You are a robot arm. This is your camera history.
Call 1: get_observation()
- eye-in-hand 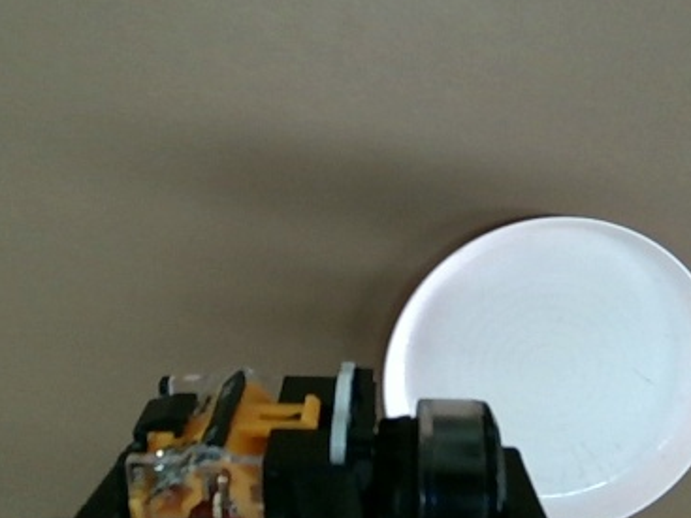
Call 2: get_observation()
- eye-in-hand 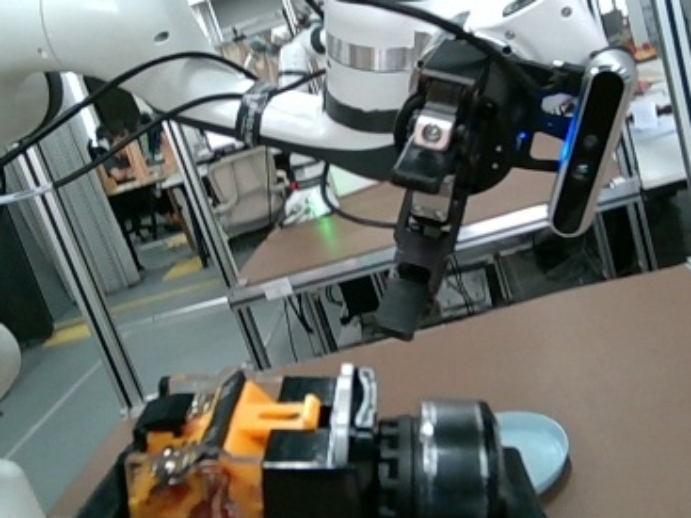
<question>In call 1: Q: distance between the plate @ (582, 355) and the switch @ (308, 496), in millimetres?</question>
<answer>approx. 311 millimeters</answer>
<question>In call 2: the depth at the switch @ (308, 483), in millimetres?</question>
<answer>approx. 128 millimeters</answer>
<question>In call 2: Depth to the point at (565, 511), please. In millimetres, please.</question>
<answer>approx. 822 millimeters</answer>
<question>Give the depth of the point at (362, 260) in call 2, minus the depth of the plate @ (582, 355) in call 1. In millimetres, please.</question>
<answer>1668 millimeters</answer>
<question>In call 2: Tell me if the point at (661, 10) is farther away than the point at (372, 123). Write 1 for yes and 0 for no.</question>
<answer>1</answer>
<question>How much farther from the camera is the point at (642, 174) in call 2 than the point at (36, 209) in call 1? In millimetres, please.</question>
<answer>1593 millimeters</answer>
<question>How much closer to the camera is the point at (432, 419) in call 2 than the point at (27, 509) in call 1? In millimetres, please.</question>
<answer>306 millimeters</answer>
